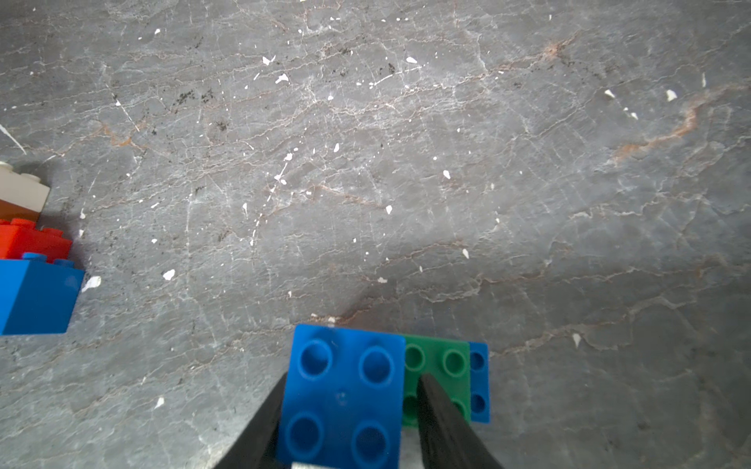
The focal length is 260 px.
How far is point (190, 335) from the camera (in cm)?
16.7
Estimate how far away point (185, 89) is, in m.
0.223
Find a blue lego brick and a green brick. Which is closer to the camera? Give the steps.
Blue lego brick: at (340, 427), depth ≈ 6.6 cm
Green brick: at (447, 352), depth ≈ 10.3 cm
Depths: 6.6 < 10.3
Closer: blue lego brick
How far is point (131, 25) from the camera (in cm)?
24.6
